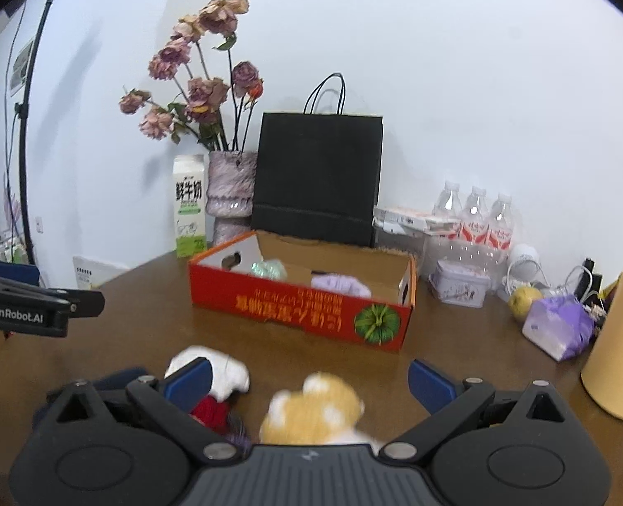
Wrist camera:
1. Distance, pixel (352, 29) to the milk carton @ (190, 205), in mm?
Roughly 562 mm.
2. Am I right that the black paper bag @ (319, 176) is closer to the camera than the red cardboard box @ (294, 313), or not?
Nope.
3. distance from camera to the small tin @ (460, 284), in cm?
The camera is 53.1 cm from the small tin @ (460, 284).
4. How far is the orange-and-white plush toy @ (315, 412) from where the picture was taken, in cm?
20.1 cm, roughly.
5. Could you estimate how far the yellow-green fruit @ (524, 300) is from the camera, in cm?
Its depth is about 46.0 cm.
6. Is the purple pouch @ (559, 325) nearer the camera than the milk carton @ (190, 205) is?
Yep.
